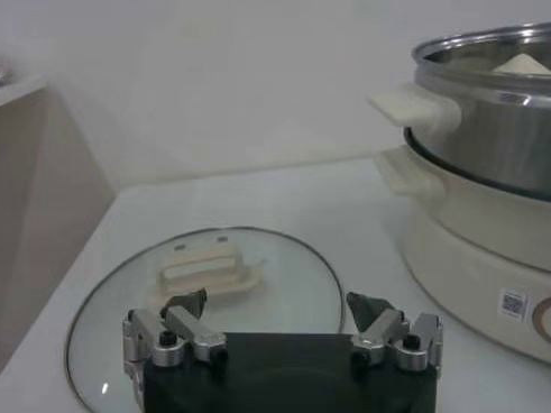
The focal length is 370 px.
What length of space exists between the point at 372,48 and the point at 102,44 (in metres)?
0.417

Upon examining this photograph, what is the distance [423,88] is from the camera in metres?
0.296

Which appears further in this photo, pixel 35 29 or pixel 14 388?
pixel 35 29

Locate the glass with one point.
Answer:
(286, 281)

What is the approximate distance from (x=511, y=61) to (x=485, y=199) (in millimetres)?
197

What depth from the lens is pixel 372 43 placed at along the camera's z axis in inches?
22.63

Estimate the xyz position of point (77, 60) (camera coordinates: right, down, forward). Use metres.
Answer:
(-0.310, -0.229, 0.567)

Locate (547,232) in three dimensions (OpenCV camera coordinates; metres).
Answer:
(0.176, 0.017, 0.243)

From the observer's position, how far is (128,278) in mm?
430

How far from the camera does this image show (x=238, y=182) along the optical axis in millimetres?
627

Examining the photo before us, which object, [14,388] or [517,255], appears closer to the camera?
[517,255]

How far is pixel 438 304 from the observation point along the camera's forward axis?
14.16 inches

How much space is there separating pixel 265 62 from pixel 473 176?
0.409 metres

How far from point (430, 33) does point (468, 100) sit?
1.278 ft

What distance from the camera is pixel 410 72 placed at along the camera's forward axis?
0.597 meters

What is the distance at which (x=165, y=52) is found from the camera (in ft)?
1.864

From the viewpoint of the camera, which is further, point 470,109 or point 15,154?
point 15,154

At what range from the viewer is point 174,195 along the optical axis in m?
0.612
